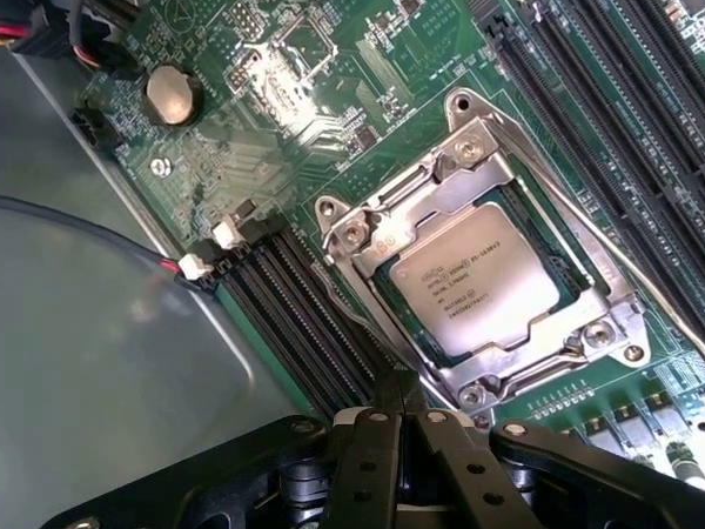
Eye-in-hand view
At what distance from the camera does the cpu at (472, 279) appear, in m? approx. 0.147 m
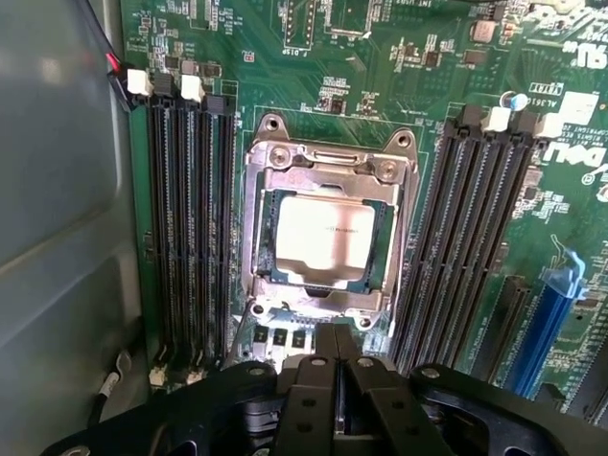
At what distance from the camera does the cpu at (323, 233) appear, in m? approx. 0.172 m
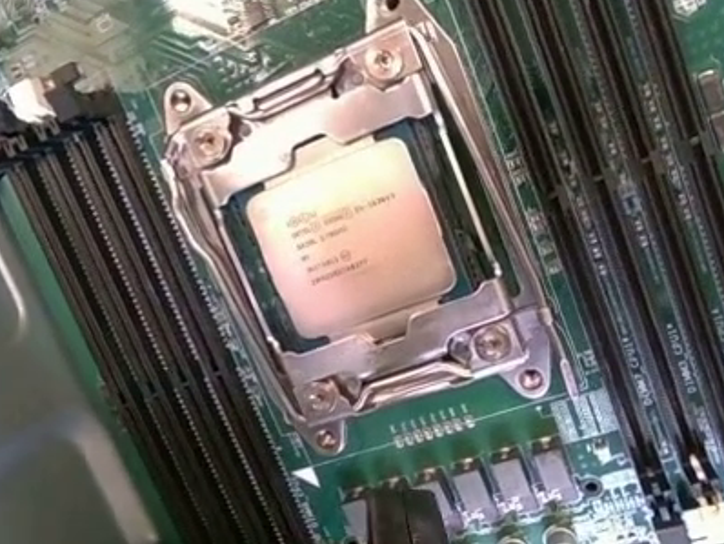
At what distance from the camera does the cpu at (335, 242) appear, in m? approx. 0.172 m
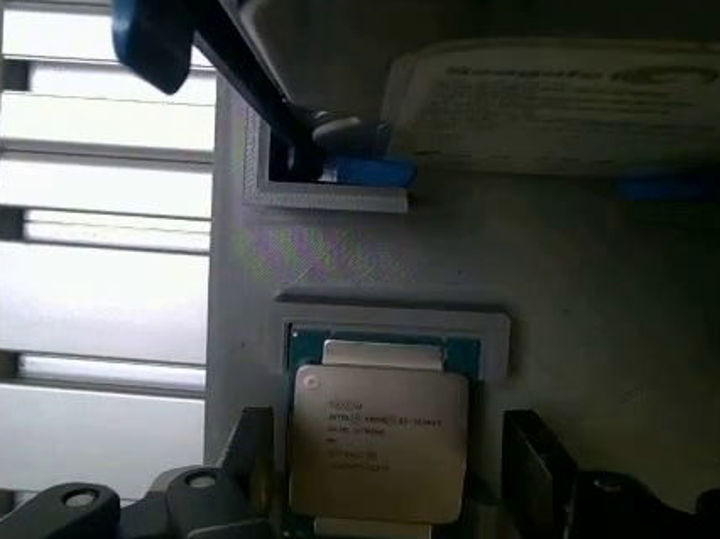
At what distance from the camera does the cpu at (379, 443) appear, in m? approx. 0.156 m
